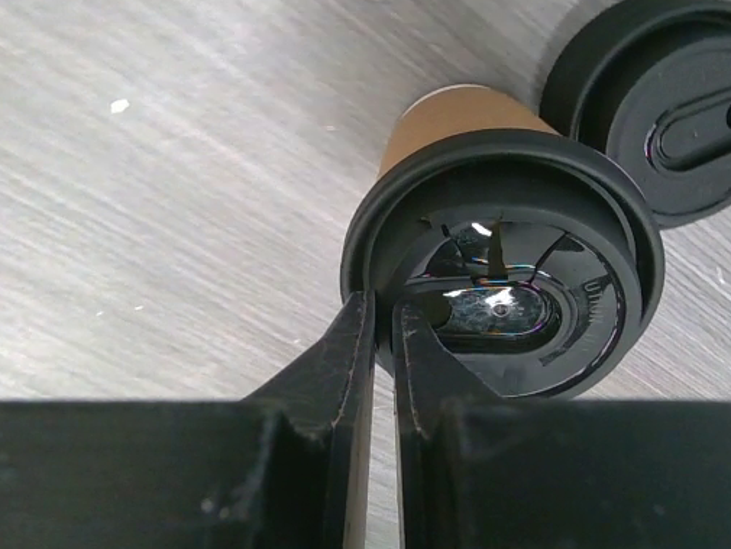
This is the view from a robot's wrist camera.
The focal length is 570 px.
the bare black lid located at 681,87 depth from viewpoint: 19 centimeters.
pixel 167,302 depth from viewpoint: 27 centimeters.
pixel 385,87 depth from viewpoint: 22 centimeters.
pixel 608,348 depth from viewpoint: 15 centimeters.
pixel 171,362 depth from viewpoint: 29 centimeters.
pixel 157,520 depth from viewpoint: 3 centimeters.
